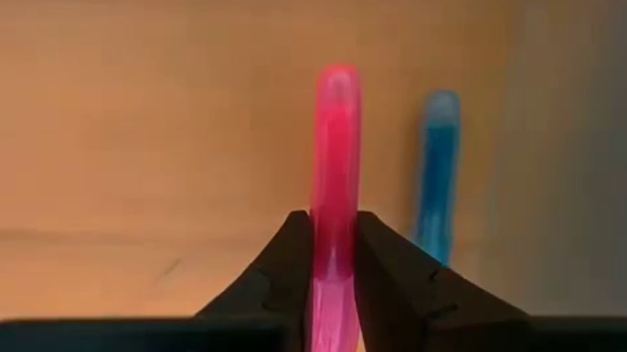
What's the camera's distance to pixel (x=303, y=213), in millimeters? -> 106 millimeters
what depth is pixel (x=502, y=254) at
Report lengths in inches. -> 5.6 inches
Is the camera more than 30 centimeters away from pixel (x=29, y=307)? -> nope
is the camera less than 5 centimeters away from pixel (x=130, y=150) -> nope
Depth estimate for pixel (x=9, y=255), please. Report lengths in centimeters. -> 12.9 centimeters
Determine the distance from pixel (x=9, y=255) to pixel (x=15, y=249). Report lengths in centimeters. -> 0.3 centimeters
